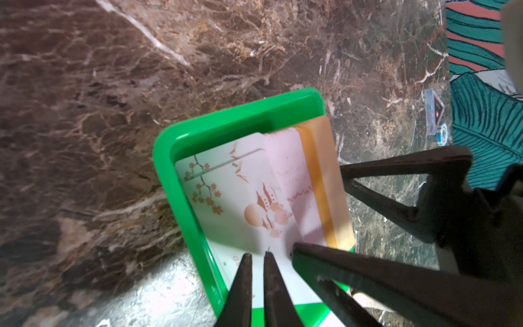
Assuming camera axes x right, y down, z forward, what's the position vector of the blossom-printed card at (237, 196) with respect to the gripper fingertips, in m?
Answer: (-0.009, -0.033, -0.002)
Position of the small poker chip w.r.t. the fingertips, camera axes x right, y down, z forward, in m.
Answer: (0.339, -0.090, 0.238)
